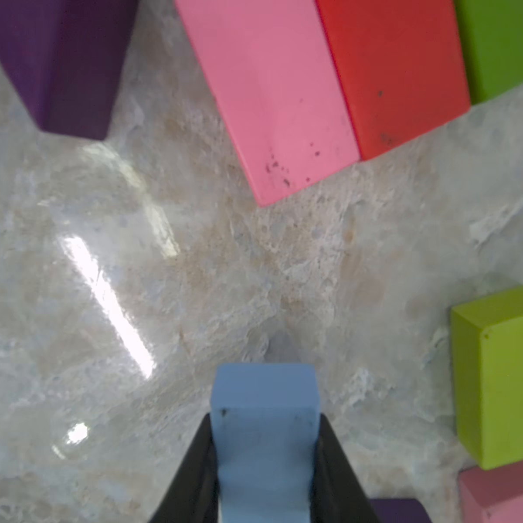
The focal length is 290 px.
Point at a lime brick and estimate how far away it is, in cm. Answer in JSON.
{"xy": [506, 375], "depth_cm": 10.2}
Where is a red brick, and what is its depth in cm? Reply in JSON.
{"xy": [394, 73], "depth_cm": 7.2}
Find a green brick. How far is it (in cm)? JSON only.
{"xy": [520, 45], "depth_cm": 7.3}
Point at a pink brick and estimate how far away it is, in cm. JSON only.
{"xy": [276, 91], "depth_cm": 7.1}
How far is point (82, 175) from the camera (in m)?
0.09
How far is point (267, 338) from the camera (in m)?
0.11
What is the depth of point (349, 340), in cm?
11.0
